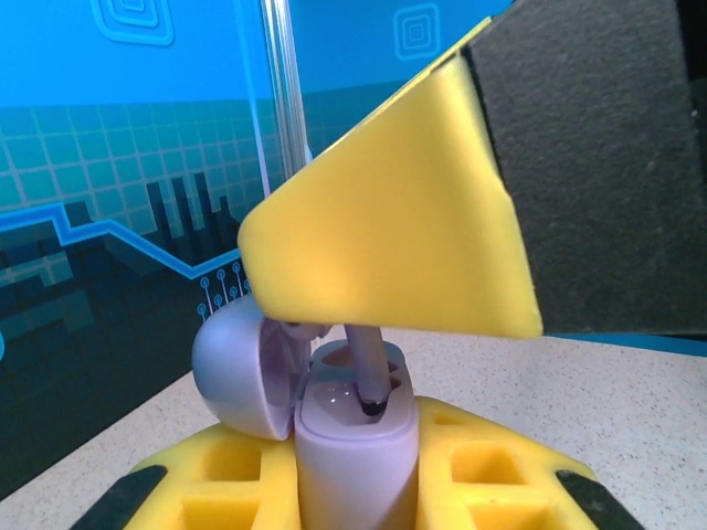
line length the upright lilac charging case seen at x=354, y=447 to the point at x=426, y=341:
65cm
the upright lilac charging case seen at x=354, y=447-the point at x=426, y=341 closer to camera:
The upright lilac charging case seen at x=354, y=447
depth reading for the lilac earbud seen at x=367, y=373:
7cm
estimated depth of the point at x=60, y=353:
51cm
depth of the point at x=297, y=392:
7cm
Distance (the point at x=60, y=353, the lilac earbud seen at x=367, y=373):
57cm
